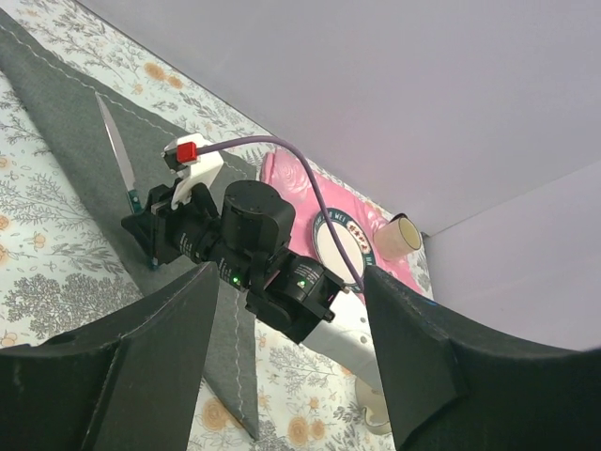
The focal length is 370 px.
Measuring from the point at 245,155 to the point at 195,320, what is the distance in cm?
66.1

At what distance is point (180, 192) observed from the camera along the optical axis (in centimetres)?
39.2

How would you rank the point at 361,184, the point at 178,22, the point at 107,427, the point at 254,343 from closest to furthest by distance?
the point at 107,427
the point at 254,343
the point at 178,22
the point at 361,184

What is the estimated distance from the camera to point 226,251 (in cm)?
39.6

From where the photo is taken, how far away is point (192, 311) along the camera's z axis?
116 millimetres

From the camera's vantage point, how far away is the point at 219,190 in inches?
25.85

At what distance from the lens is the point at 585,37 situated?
25.87 inches

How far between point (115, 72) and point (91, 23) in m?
0.102

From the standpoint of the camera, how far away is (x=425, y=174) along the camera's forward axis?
3.143ft

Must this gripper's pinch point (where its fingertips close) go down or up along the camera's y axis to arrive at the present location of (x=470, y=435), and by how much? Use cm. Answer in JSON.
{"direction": "down", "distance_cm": 2.0}

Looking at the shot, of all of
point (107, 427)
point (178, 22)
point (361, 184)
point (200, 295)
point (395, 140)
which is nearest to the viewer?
point (107, 427)

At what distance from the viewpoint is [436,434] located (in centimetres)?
7.7

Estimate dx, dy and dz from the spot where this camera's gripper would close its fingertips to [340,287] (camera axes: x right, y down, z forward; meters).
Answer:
(0.053, 0.046, 0.250)

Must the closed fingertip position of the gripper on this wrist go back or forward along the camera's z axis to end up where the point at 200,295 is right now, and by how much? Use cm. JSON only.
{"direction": "back", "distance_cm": 2.3}

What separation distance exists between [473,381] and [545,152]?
3.353 feet

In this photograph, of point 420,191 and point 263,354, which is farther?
point 420,191

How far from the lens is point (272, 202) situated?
36.3 cm

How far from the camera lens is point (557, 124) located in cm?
81.1

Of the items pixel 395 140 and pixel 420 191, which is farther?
pixel 420 191

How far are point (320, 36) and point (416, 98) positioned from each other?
0.244 m

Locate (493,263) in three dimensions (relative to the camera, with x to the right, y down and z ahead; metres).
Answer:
(0.540, 0.093, 0.986)

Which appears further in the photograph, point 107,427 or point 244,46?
point 244,46

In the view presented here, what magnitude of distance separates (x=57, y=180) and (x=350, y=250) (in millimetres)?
577

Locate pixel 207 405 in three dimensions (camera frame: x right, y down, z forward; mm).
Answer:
(-114, 233, 483)

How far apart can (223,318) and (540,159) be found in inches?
33.42

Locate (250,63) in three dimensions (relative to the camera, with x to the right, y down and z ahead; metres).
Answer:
(-0.085, -0.329, 0.729)

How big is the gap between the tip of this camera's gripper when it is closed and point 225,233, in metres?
0.231
